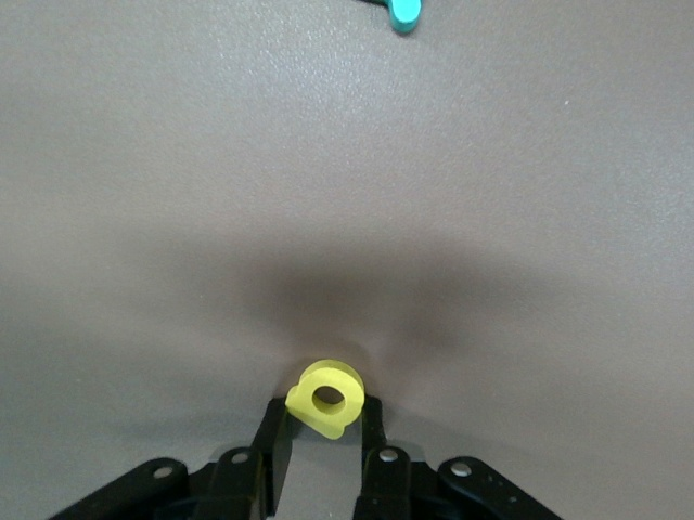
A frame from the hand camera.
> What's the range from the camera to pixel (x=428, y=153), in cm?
Roughly 13.7 cm from the viewpoint.
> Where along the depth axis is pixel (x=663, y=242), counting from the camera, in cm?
Pixel (x=663, y=242) sits about 14.5 cm away.
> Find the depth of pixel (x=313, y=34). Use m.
Around 0.129 m.
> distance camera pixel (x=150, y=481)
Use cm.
I'd estimate 10.4 cm.
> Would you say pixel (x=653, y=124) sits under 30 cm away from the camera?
yes
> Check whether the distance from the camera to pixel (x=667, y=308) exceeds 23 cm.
no
